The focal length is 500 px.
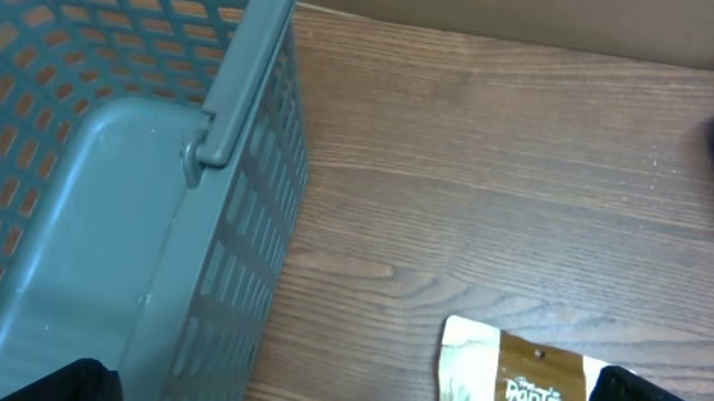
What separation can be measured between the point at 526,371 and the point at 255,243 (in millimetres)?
233

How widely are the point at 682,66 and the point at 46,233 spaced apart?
619 mm

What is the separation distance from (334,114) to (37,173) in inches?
10.75

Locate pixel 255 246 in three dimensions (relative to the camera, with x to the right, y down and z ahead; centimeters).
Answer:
(-6.1, 2.8, 29.6)

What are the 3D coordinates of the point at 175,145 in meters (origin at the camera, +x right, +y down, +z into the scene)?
(-0.174, -0.053, 0.471)

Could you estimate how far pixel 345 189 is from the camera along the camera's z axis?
0.462 meters

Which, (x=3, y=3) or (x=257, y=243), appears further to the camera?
(x=3, y=3)

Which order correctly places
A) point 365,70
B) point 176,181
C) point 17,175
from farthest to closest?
point 365,70 > point 176,181 > point 17,175

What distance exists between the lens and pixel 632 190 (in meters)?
0.443

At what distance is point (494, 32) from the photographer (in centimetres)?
50.3

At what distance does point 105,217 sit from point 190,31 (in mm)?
198

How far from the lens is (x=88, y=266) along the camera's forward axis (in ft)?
1.412

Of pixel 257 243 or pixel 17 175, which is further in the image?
pixel 17 175

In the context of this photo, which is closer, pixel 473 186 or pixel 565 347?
pixel 565 347

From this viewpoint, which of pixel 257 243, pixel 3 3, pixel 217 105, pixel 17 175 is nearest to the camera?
pixel 217 105

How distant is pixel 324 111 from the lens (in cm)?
49.3

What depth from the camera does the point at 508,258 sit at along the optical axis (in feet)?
1.410

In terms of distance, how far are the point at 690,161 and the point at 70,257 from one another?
0.564 meters

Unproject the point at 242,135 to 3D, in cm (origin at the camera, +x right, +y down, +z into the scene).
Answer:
(-4.1, -2.3, 17.8)

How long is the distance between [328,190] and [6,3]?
0.926ft

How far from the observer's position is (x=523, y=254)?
43.1cm

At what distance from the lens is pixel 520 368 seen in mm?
378

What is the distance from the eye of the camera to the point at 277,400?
40.2 centimetres
